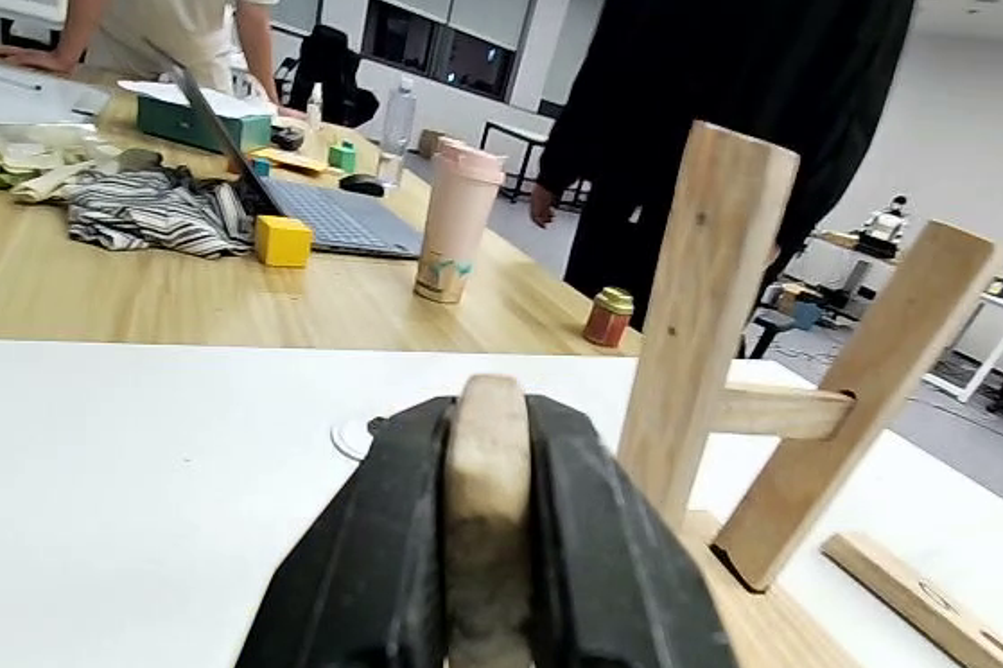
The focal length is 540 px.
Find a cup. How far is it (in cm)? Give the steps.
Location: (456, 218)
Opposite edges: (425, 298), (474, 148)
Span in the image = √((474 − 425)² + (298 − 148)²) = 158 px
True span ≈ 18.3 cm
Distance from the camera = focal length × true span / span in the image = 540 × 18.3 / 158 = 62.5 cm
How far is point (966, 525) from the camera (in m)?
0.514
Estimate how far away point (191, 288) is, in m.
0.523
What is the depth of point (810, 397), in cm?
27.5
